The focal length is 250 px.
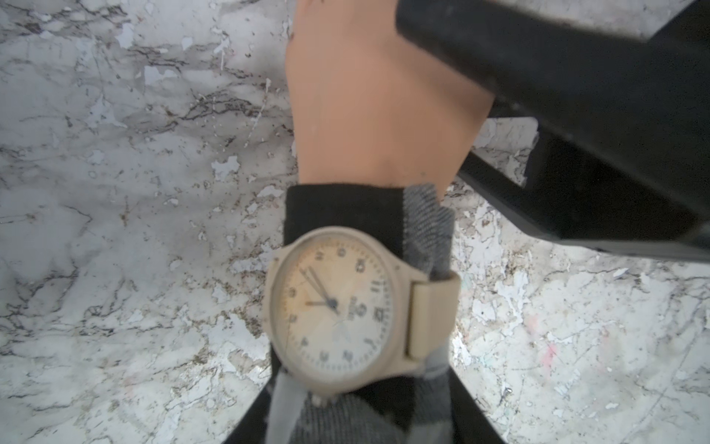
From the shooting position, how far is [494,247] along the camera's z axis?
165 millimetres

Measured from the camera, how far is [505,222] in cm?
16.6

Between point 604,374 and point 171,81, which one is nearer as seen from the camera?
point 171,81

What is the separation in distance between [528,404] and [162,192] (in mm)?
263

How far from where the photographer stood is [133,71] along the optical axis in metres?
0.139

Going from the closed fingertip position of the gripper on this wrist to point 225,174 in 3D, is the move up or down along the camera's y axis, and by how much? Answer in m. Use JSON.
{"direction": "up", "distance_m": 0.078}

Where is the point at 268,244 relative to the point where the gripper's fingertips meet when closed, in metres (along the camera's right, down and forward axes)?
(-0.053, -0.040, 0.053)

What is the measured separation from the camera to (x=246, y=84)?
0.146 meters

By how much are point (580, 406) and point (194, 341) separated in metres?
0.257

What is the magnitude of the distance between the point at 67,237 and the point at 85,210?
0.016m

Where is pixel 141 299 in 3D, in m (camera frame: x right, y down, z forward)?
(-0.122, 0.039, 0.141)

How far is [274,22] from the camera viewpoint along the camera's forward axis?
14.7 cm

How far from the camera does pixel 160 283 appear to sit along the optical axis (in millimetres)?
142

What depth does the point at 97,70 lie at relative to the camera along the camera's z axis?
0.137m

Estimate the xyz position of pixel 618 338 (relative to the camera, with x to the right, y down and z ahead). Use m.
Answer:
(0.185, 0.074, 0.175)

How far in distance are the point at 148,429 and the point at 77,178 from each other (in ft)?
0.453

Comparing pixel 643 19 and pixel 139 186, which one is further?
pixel 643 19

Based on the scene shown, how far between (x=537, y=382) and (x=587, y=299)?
6.4 cm

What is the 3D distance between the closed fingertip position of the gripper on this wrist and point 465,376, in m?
0.107

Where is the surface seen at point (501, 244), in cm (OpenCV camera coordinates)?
(9.6, 1.1, 16.6)

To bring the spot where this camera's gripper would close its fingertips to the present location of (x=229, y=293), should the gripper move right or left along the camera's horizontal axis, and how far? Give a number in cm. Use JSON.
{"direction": "left", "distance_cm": 7.5}

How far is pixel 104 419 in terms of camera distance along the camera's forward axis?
14.0 centimetres

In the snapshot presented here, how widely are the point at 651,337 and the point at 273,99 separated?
301mm

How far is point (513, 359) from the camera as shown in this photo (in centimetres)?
16.7
